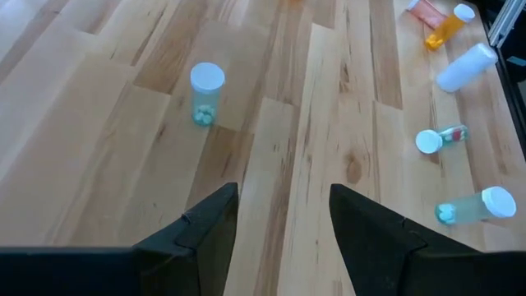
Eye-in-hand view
Q1. width of the white bottle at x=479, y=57 more than 1 cm?
A1. yes

Q2. To get to the white bottle, what vertical direction in the photo does the cap at x=497, y=198 need to move in?
A2. up

